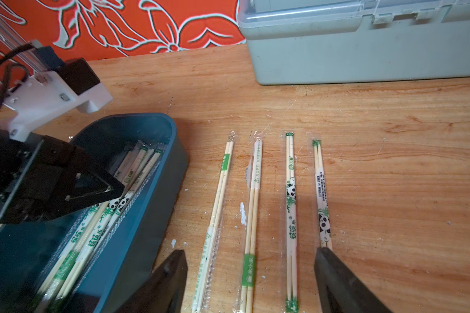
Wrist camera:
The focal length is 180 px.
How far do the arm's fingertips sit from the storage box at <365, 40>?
29.9 centimeters
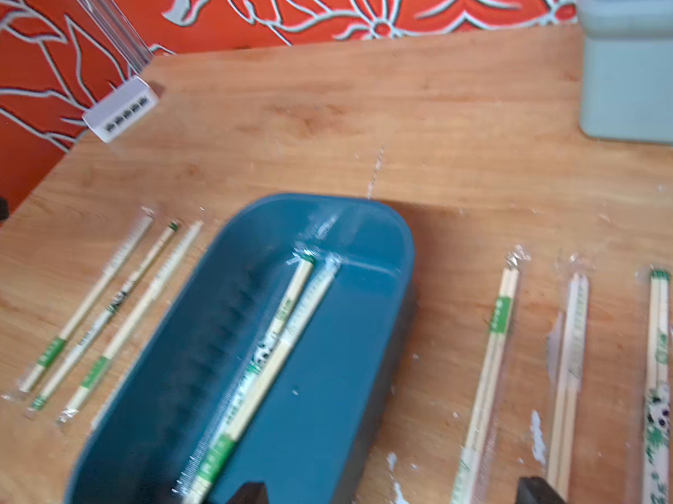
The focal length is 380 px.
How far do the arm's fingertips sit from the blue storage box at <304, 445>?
18.3 centimeters
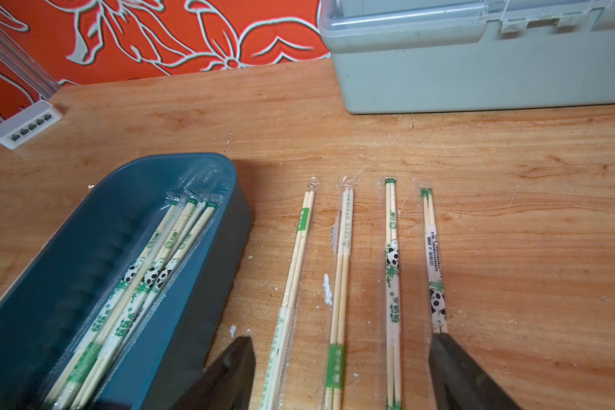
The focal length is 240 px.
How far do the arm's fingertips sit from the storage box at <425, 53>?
28.0 centimeters
